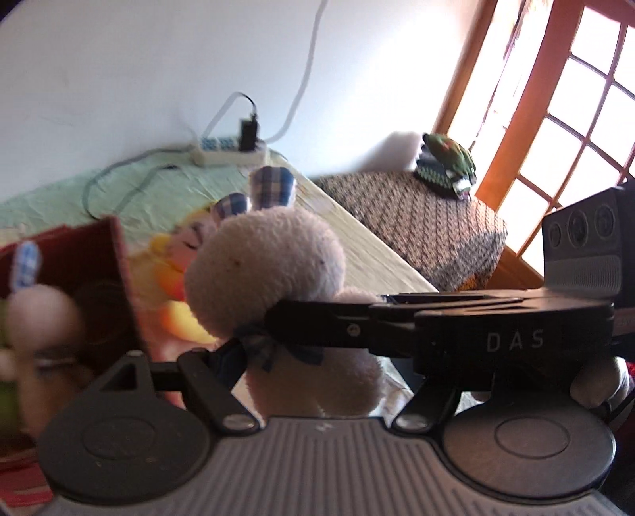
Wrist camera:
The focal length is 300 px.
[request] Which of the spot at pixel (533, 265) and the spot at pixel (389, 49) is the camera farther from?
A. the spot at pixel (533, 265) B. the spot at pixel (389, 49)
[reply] A. the spot at pixel (533, 265)
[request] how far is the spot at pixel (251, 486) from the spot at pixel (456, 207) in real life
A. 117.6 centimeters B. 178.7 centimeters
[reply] A. 117.6 centimeters
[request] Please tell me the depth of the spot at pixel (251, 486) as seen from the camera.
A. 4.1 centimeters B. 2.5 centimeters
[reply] A. 4.1 centimeters
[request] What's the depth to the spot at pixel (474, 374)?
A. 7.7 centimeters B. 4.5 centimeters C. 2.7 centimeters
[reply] A. 7.7 centimeters
